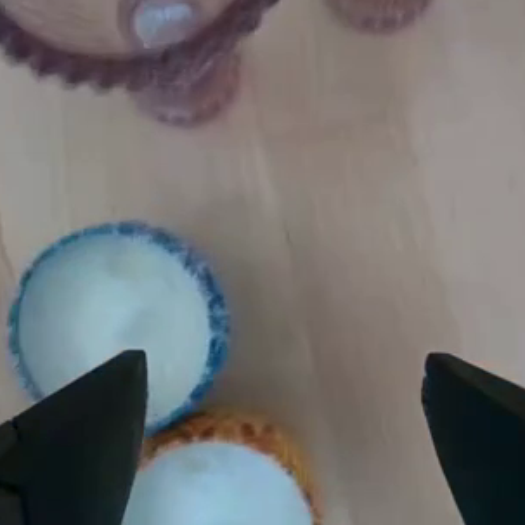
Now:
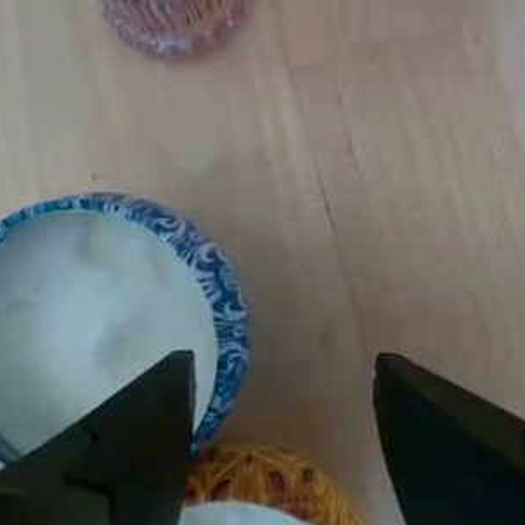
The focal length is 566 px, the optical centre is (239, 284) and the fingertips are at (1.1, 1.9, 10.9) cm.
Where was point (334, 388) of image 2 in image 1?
[290, 369]
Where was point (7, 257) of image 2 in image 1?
[59, 267]
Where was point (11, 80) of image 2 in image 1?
[53, 133]
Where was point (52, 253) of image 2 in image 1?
[95, 265]
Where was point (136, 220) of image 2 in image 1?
[155, 243]
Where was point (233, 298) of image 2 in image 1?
[220, 301]
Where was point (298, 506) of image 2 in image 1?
[263, 445]
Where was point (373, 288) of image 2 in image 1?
[320, 298]
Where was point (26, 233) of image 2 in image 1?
[75, 250]
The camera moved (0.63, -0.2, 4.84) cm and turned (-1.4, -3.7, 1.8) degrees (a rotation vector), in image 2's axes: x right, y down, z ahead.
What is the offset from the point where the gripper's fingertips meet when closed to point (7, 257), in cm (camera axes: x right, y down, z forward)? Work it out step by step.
Same point in image 1: (59, 267)
Lens distortion: small
With the camera's turn undone = (59, 267) rotated by (1.4, 3.7, -1.8) degrees = (98, 259)
Shift in x = 98 - 7 = 91 px
Pixels from centre = 98 - 239 = -141 px
Depth = (focal length · move right - pixels from centre · move ahead) / shift = (566 · 0.63 - (-141) · 4.84) / 91 = (356.58 - (-682.44)) / 91 = 1039.02 / 91 = 11.4 cm
Right of the camera = (x - centre x) · depth / focal length = (7 - 239) · 11.4 / 566 = -4.7 cm
Down from the camera = (y - centre y) · depth / focal length = (257 - 284) · 11.4 / 566 = -0.5 cm
From the fingertips = (right, down, depth) - fingertips = (-4.7, -0.5, 11.4) - (1.1, 1.9, 10.9) = (-5.8, -2.4, 0.5) cm
Between the fingers? no
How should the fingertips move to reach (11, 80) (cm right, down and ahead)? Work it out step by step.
Same point in image 1: (53, 133)
Lens distortion: small
With the camera's turn undone = (53, 133) rotated by (1.4, 3.7, -1.8) degrees = (87, 126)
Shift in x = 87 - 11 = 76 px
Pixels from centre = 87 - 239 = -152 px
Depth = (focal length · move right - pixels from centre · move ahead) / shift = (566 · 0.63 - (-152) · 4.84) / 76 = (356.58 - (-735.68)) / 76 = 1092.26 / 76 = 14.4 cm
Right of the camera = (x - centre x) · depth / focal length = (11 - 239) · 14.4 / 566 = -5.8 cm
Down from the camera = (y - centre y) · depth / focal length = (80 - 284) · 14.4 / 566 = -5.2 cm
From the fingertips = (right, down, depth) - fingertips = (-5.8, -5.2, 14.4) - (1.1, 1.9, 10.9) = (-6.9, -7.1, 3.5) cm
Between the fingers? no
